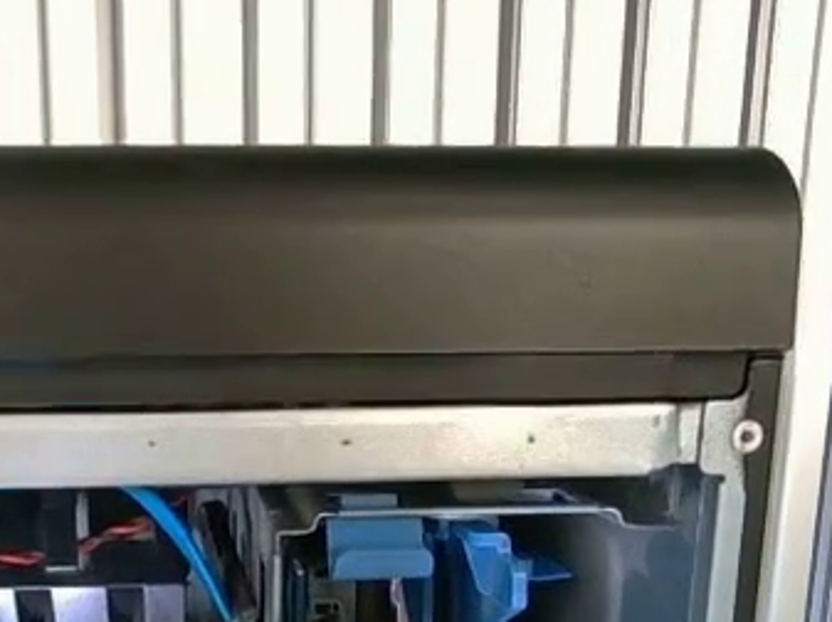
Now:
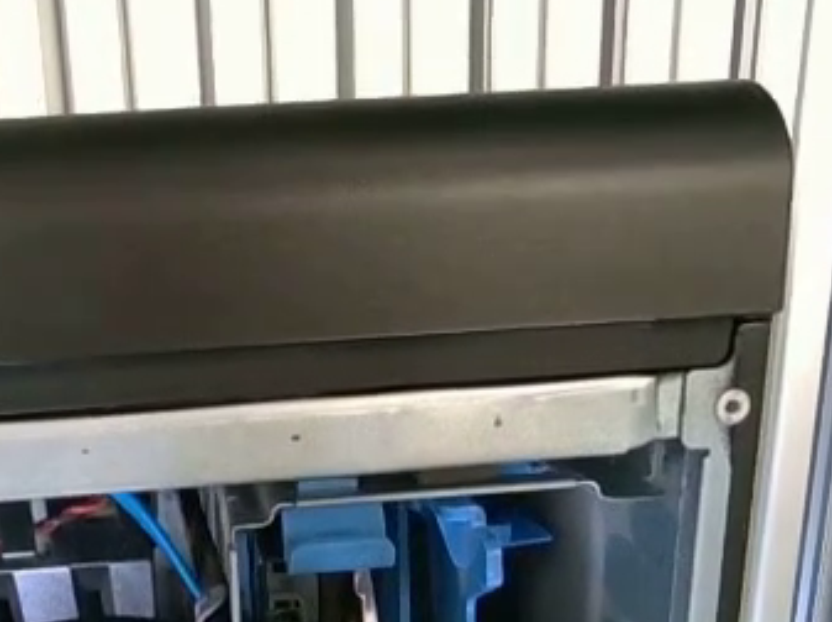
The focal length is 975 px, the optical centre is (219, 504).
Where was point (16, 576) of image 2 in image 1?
[54, 593]
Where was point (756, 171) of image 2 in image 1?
[770, 222]
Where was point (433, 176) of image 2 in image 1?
[479, 211]
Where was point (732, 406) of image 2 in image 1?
[746, 435]
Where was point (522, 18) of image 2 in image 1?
[544, 113]
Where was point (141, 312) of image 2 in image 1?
[211, 317]
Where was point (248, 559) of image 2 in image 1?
[288, 566]
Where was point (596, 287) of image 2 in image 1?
[623, 318]
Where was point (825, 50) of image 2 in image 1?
[825, 157]
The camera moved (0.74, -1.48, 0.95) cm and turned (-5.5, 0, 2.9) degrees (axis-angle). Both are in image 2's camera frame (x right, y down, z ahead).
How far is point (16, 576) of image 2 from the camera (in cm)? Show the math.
Match in image 1: (54, 593)
Lens distortion: small
Without the rotation = (54, 593) rotated by (5.5, 0, -2.9) degrees = (57, 507)
Disparity in y = 507 - 576 = -69 px
Pixels from centre = 507 - 504 = 3 px
Depth = (focal length * move down - pixels from centre * move ahead) / disparity = (975 * (-1.48) - 3 * 0.95) / (-69) = (-1443 - 2.85) / (-69) = -1445.85 / (-69) = 21.0 cm
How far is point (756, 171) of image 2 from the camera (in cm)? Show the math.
Match in image 1: (770, 222)
Lens distortion: small
Without the rotation = (770, 222) rotated by (5.5, 0, -2.9) degrees = (771, 88)
Disparity in y = 88 - 171 = -83 px
Pixels from centre = 88 - 504 = -416 px
Depth = (focal length * move down - pixels from centre * move ahead) / disparity = (975 * (-1.48) - (-416) * 0.95) / (-83) = (-1443 - (-395.2)) / (-83) = -1047.8 / (-83) = 12.6 cm
